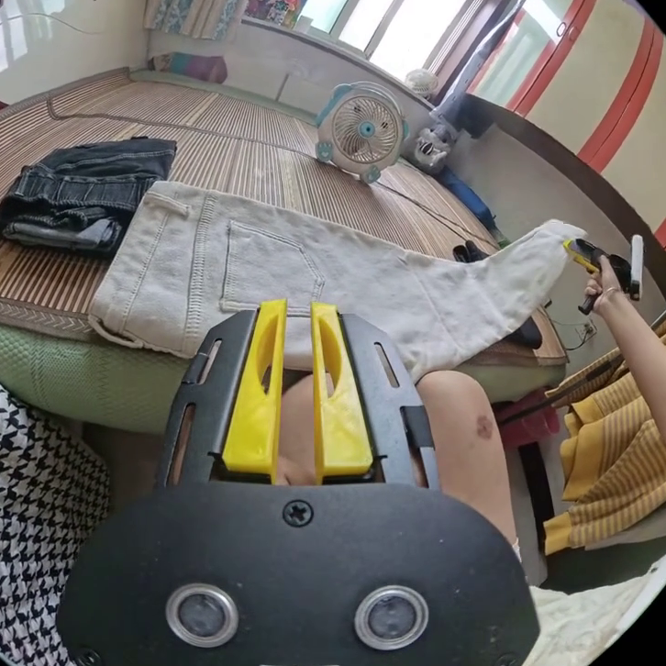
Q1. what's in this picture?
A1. a bedroom seen from a gripper's camera, with pale pants laid out on a bed, a folded dark pair beside them and a small fan further back.

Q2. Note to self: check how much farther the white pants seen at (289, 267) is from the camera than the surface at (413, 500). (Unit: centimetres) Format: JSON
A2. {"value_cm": 33.9}

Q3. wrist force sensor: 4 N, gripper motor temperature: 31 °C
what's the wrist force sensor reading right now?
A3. 4 N

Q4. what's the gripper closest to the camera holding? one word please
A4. nothing

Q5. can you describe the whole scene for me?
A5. a pair of off-white pants is spread across a bed covered with a slatted mat, next to some folded dark clothing. a small white and teal fan stands on the bed, with a bright window behind it. on the right, a person's hand holds a second black and yellow gripper at the end of a pant leg.

